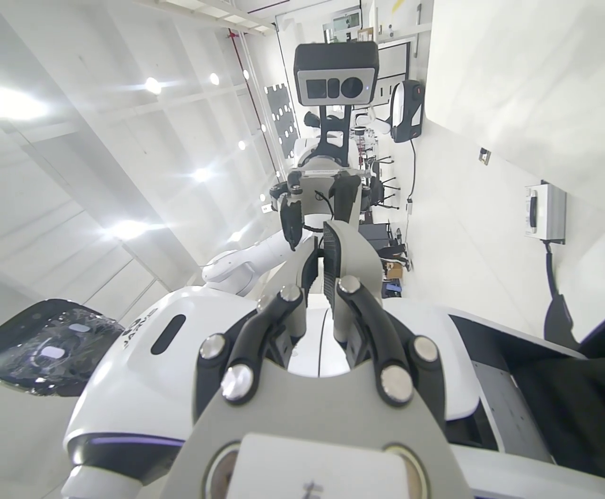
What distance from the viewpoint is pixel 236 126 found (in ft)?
20.438

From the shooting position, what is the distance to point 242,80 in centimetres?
642.3

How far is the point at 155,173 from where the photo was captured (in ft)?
14.124

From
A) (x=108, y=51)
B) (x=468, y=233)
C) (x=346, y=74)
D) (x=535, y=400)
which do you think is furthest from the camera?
(x=108, y=51)

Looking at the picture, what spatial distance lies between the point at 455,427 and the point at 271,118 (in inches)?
322.70

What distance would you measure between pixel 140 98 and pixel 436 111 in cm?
569.6

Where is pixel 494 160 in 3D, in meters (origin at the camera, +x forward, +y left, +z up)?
(1.310, -1.081, 0.452)

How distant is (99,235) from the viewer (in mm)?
3679

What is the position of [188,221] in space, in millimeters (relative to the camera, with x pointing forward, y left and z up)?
(4943, 3115, 268)

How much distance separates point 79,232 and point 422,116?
17.873ft

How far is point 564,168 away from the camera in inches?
7.42

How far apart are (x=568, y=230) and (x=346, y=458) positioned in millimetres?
1257

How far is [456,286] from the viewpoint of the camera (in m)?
2.017

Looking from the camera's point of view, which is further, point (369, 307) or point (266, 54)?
point (266, 54)

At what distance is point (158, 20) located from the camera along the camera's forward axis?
4.303 metres

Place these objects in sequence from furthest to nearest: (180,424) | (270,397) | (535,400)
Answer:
(535,400) > (180,424) > (270,397)

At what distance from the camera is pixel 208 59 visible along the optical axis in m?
5.367

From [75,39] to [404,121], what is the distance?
16.944 ft

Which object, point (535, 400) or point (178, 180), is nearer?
point (535, 400)

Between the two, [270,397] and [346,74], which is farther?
[346,74]

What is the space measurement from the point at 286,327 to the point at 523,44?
0.357 m

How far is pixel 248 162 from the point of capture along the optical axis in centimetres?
669.9

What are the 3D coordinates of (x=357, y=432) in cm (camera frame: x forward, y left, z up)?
(5.1, -0.9, -4.8)
